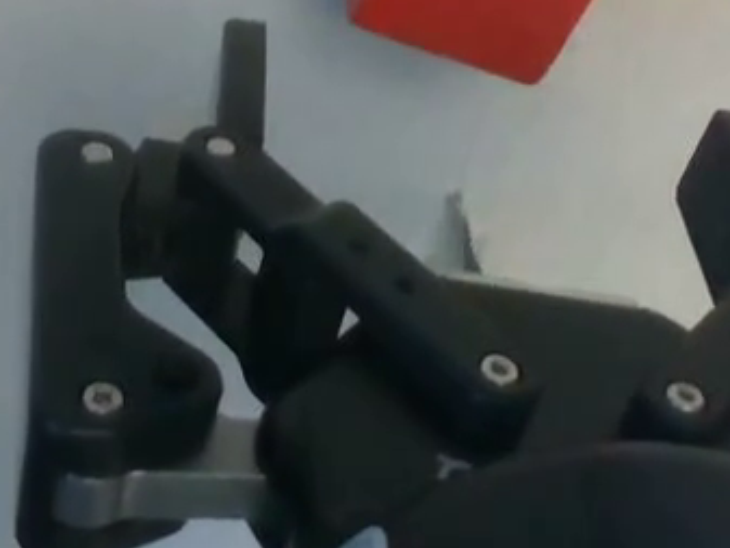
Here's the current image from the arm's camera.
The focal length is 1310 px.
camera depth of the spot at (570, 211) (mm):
396
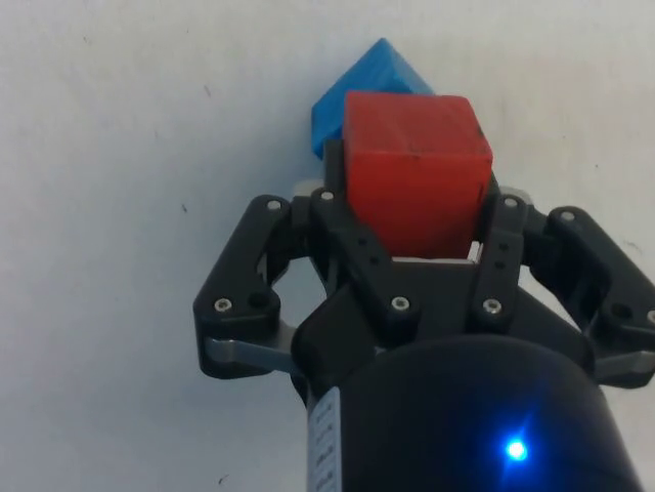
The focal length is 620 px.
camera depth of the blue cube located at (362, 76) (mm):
275
